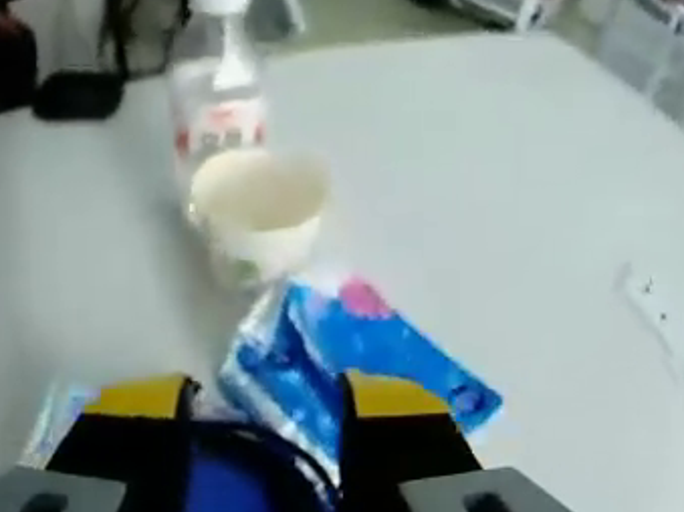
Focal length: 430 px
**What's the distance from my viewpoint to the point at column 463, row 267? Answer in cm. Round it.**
about 31 cm

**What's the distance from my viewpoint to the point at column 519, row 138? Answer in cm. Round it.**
about 45 cm

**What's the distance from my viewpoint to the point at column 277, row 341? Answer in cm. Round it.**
about 23 cm

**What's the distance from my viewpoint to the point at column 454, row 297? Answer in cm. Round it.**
about 29 cm

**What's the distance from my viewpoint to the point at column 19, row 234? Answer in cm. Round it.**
about 24 cm

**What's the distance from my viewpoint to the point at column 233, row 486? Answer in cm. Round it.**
about 18 cm

